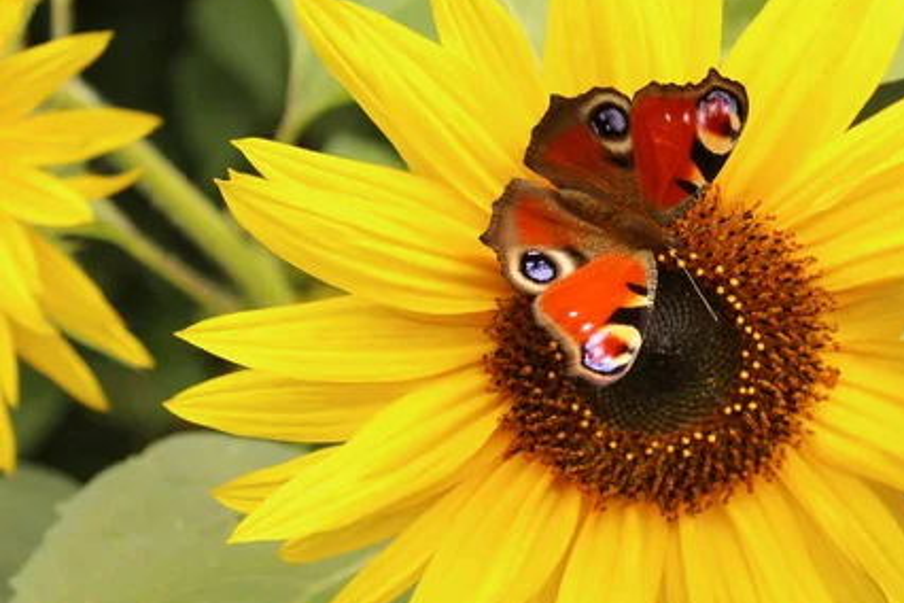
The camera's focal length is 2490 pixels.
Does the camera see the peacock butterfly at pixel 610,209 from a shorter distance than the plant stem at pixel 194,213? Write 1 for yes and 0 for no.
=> 1
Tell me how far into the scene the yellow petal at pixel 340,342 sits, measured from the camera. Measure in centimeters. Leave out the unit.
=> 42.4
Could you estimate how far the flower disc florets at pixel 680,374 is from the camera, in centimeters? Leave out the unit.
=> 45.8
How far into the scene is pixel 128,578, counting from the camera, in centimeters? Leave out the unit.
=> 49.2
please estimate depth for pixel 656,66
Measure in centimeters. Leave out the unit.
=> 42.3
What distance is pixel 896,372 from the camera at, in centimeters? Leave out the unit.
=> 44.3
